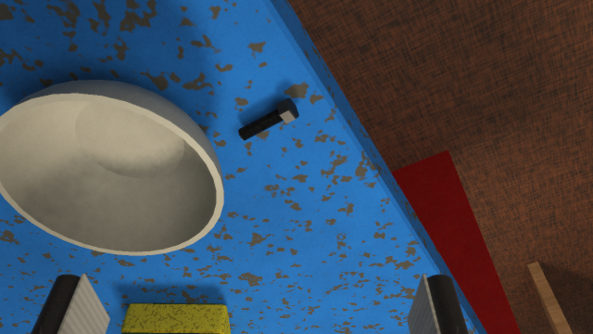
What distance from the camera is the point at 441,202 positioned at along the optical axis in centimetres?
112.1

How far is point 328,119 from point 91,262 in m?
0.18

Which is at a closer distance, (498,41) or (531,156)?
(498,41)

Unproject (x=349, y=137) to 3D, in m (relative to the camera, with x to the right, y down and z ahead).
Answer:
(0.025, -0.014, 0.204)

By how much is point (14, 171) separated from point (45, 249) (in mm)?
98

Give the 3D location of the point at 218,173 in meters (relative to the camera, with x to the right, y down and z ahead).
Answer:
(-0.031, 0.002, 0.172)

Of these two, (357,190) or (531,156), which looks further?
(531,156)

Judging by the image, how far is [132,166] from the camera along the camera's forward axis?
0.691 ft

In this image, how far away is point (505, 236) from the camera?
4.892 feet

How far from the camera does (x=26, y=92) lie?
0.612ft

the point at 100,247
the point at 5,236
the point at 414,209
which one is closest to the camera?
the point at 100,247

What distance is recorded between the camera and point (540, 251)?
155.3cm

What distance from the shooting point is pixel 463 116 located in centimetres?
114.7

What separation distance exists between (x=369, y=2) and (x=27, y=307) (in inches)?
33.44

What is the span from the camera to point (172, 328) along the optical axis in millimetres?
288

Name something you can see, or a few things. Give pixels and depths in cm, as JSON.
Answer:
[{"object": "bolt", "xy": [271, 118], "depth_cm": 18.8}, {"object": "bowl", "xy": [109, 168], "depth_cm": 21.1}]

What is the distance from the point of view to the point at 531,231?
1.48 metres

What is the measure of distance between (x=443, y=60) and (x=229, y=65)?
37.74 inches
